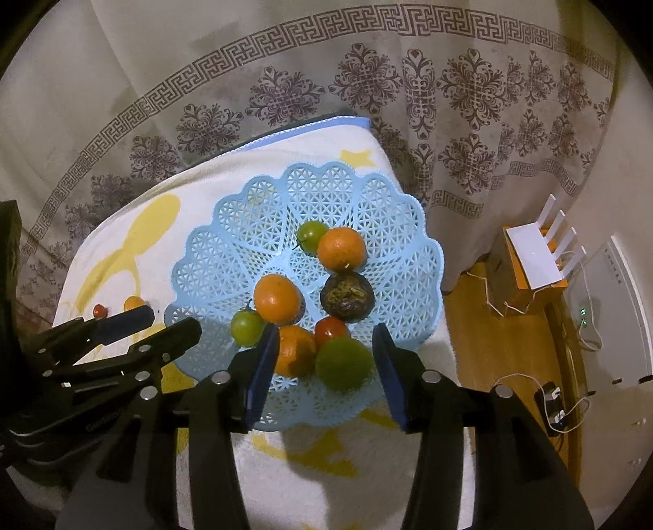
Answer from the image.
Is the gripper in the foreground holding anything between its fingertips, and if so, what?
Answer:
No, nothing is gripped
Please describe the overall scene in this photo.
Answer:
Black robotic grippers reach over a light blue lattice basket holding round orange, green, red and dark produce. The basket sits on a white cloth with yellow designs, and a few small round items lie beside it on the left. Behind it hangs a patterned curtain, with a white antenna device and some cables to the right.
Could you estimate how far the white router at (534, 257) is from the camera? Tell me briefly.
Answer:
Close to 57.8cm.
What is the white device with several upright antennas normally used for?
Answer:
Providing a wireless internet connection
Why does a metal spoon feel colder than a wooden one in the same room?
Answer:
Metal conducts heat away from your hand faster than wood does.
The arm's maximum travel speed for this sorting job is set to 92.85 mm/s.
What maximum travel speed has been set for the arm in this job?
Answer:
The arm's maximum travel speed is set to 92.85 mm/s.
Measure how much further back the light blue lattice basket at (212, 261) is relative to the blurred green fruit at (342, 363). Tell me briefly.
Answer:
By about 8.2cm.
